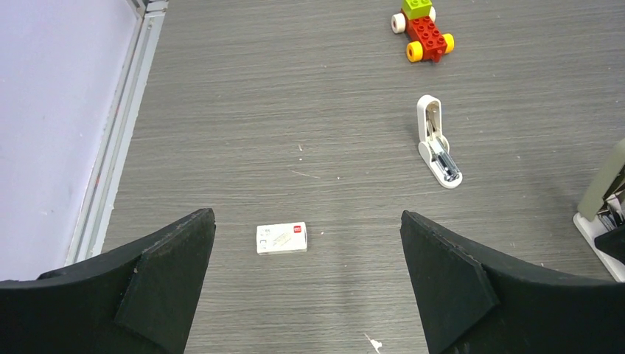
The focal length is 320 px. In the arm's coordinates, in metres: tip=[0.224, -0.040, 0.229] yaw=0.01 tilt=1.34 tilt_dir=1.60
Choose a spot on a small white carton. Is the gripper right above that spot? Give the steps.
Small white carton: pixel (281, 237)
Where the gripper would land: (324, 286)
Offset right in the image ≈ -0.048 m
Offset up in the image ≈ 0.049 m
Image right, in the arm's axes = (cos(yaw), sin(yaw)) = (cos(0.01), sin(0.01)) = (1.000, 0.010)
Image up, in the arm's axes = (-sin(yaw), cos(yaw)) = (-0.010, 1.000)
Move = offset right · image right + offset up · image up = -0.048 · (1.000, 0.010) + 0.049 · (-0.010, 1.000) = (-0.048, 0.049) m
New position = tip + move = (0.224, -0.040) + (-0.048, 0.049) = (0.176, 0.009) m
Length of the move = √((-0.048)² + 0.049²) = 0.069 m
Lined up (within 0.02 m)? 0.069 ≥ 0.02, so no
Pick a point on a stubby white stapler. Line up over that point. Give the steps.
Stubby white stapler: pixel (433, 140)
Where the gripper would land: (324, 286)
Offset right in the image ≈ 0.135 m
Offset up in the image ≈ 0.162 m
Image right, in the arm's axes = (cos(yaw), sin(yaw)) = (cos(0.01), sin(0.01)) = (1.000, 0.010)
Image up, in the arm's axes = (-sin(yaw), cos(yaw)) = (-0.010, 1.000)
Move = offset right · image right + offset up · image up = 0.135 · (1.000, 0.010) + 0.162 · (-0.010, 1.000) = (0.133, 0.163) m
New position = tip + move = (0.224, -0.040) + (0.133, 0.163) = (0.357, 0.123) m
Length of the move = √(0.133² + 0.163²) = 0.210 m
Lined up before moving (within 0.02 m)? 0.210 ≥ 0.02, so no
